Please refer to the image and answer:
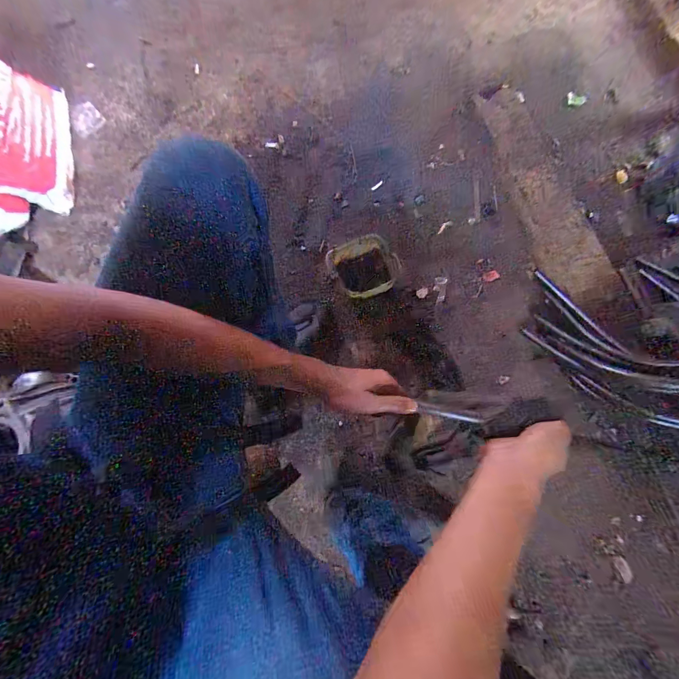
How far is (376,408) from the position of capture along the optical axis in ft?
1.280

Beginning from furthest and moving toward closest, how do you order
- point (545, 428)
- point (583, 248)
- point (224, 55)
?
point (224, 55) > point (583, 248) > point (545, 428)

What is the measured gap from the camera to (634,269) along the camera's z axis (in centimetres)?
71.6

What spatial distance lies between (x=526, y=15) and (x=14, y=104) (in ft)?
5.319

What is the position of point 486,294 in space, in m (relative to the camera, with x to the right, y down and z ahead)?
(0.358, -0.110, 0.797)

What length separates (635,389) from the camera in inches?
22.67

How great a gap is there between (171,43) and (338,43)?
574 millimetres

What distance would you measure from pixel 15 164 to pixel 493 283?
4.123 feet

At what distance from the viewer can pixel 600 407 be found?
60.8 cm

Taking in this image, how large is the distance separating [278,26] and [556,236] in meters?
1.133

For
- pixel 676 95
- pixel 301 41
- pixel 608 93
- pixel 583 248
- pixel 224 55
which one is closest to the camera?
pixel 583 248

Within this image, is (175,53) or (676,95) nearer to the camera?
(676,95)

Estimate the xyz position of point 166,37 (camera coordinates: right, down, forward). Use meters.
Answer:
(-0.599, -1.047, 1.138)

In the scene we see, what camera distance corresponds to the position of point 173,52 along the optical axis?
1.117 m

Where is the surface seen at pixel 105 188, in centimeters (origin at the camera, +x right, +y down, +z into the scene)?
(-69.6, -44.9, 97.6)

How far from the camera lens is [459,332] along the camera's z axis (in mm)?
784

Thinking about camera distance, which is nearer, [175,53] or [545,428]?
[545,428]

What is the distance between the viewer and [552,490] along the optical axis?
68.4 cm

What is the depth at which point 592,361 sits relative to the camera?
0.637 meters

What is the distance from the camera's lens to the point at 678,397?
1.768 ft

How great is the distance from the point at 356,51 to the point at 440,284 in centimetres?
106.6

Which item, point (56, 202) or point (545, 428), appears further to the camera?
point (56, 202)

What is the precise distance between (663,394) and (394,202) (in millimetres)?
715
